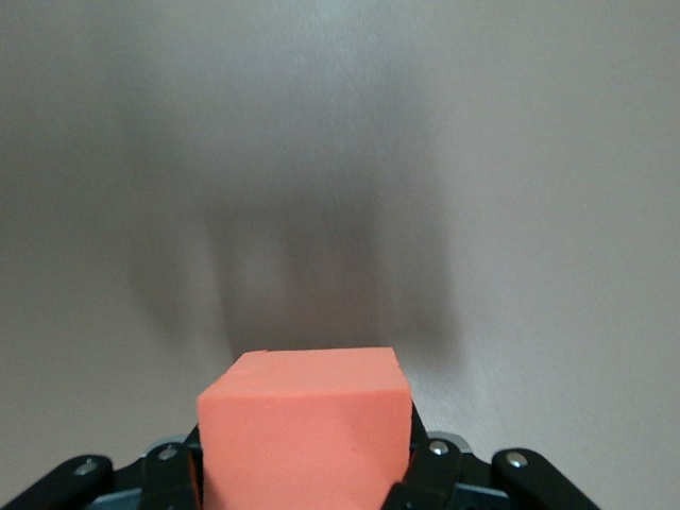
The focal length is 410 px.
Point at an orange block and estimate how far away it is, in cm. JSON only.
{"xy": [305, 429], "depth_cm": 11.4}
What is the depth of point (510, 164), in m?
0.189
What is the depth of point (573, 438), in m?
0.184
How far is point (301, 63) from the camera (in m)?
0.195
